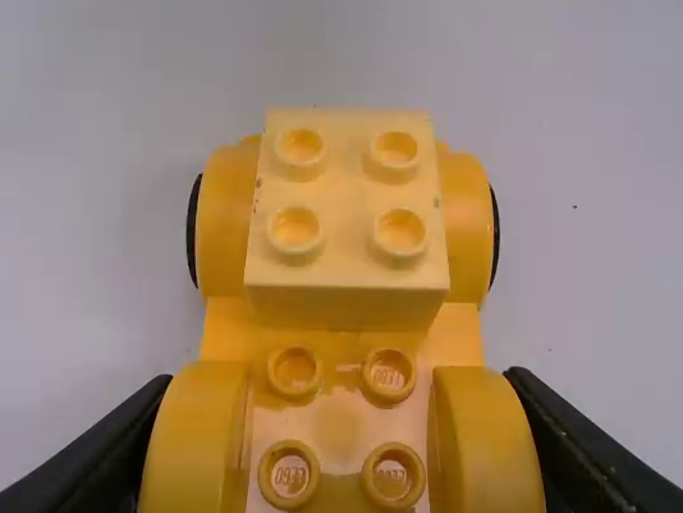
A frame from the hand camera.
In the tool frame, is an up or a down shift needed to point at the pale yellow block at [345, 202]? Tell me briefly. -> Shift up.
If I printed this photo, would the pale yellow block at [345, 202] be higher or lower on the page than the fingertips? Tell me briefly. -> In the photo, the pale yellow block at [345, 202] appears higher than the fingertips.
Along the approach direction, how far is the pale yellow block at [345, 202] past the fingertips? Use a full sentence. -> In the gripper's forward direction, the gap from the tips to the pale yellow block at [345, 202] measures 0.6 centimetres.
